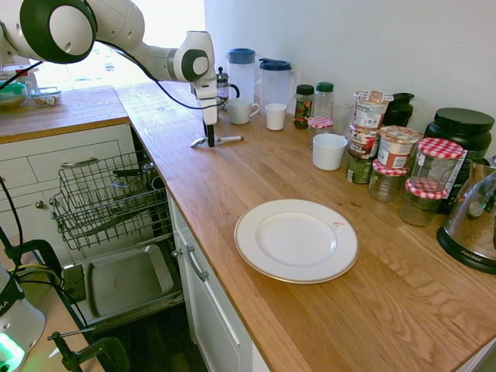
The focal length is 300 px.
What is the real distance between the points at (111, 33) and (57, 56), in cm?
16.0
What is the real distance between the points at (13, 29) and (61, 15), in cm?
7.9
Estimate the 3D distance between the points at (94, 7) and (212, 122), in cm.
43.7
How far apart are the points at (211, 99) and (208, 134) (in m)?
0.126
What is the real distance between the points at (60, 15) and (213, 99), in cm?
49.1
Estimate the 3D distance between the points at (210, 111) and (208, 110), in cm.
0.8
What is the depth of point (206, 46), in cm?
85.9
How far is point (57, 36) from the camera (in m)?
0.444
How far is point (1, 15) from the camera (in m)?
0.445
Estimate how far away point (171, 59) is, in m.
0.802
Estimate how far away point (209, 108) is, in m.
0.897
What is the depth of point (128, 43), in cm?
62.6
